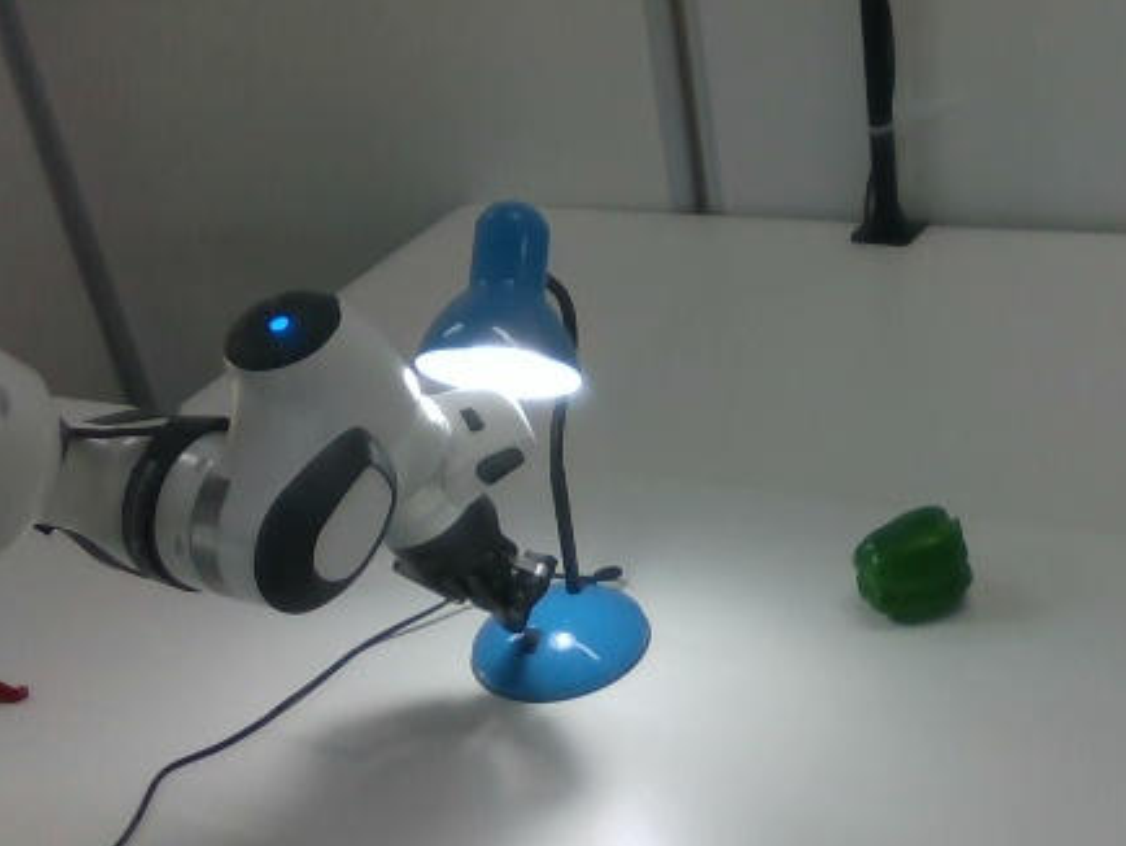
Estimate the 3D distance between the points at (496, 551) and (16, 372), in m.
0.413
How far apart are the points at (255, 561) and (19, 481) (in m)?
0.193
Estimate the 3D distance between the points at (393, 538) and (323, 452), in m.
0.126
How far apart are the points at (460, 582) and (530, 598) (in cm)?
5.1
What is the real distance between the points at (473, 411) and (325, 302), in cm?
14.4
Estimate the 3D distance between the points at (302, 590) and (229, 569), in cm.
4.1
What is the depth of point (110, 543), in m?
0.913
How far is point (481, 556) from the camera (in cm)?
105.7
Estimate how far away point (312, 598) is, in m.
0.897
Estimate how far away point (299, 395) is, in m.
0.874
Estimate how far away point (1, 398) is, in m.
0.678
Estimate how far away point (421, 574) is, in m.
1.057
